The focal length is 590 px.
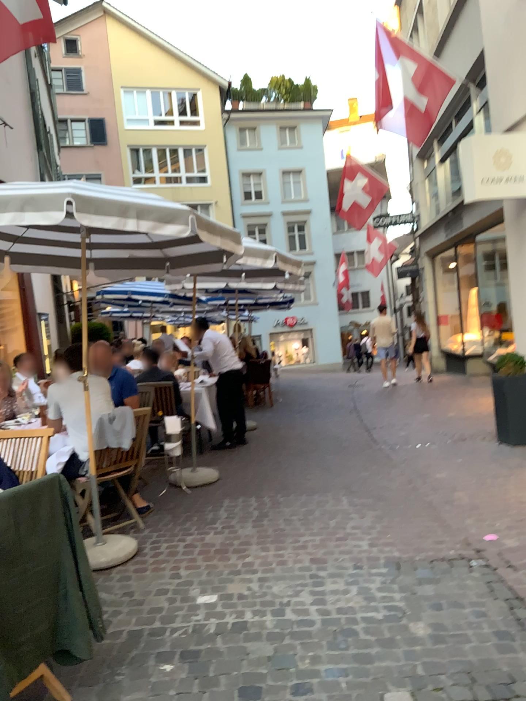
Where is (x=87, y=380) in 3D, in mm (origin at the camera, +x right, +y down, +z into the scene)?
(-1200, 261, 4039)

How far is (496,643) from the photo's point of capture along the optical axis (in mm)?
2445

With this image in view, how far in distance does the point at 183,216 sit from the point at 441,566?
2341 mm

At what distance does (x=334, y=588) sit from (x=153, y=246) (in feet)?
8.91

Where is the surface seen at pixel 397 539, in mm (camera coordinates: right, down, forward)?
(838, 1217, 3625)

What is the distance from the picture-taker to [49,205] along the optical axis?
108 inches

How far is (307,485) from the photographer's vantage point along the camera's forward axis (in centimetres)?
480

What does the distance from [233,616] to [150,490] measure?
229cm

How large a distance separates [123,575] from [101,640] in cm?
83

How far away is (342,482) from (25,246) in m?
3.06

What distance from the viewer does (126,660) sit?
2463mm

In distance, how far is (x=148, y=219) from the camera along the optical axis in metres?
2.90

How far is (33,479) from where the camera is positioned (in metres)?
2.64

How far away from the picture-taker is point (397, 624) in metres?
2.62

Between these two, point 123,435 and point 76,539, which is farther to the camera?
point 123,435

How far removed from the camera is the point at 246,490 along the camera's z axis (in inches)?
187

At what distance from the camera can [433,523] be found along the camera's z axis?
12.7ft

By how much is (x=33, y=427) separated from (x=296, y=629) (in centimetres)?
194

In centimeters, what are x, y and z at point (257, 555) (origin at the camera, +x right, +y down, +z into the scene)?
(-3, 127, 350)
